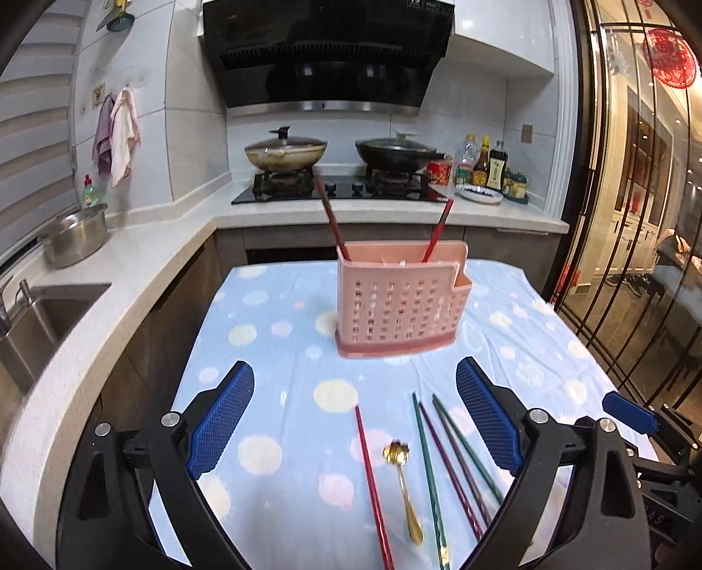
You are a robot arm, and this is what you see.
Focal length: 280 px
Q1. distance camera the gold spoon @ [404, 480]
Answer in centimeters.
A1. About 22.6 centimeters.

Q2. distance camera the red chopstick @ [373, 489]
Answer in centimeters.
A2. About 21.8 centimeters.

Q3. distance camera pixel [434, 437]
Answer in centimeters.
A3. About 26.9 centimeters.

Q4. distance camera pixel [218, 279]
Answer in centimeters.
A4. About 80.7 centimeters.

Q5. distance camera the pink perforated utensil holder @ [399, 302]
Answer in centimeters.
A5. About 33.6 centimeters.

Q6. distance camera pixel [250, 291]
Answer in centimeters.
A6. About 50.2 centimeters.

